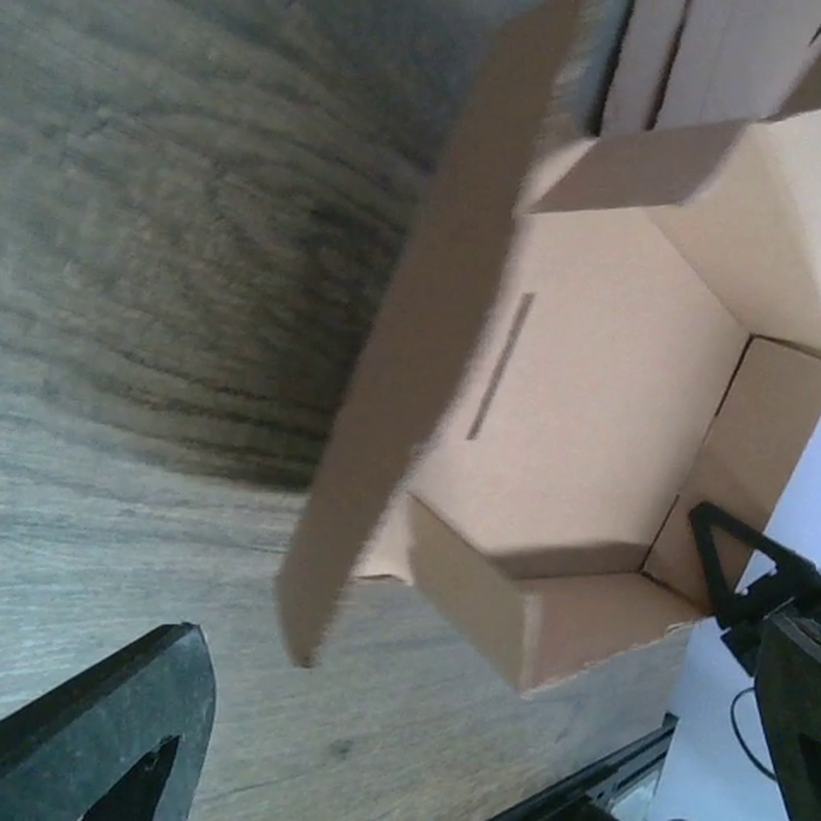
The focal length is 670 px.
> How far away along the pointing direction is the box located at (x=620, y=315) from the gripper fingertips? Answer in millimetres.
230
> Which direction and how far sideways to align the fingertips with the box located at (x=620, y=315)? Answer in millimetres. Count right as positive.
64
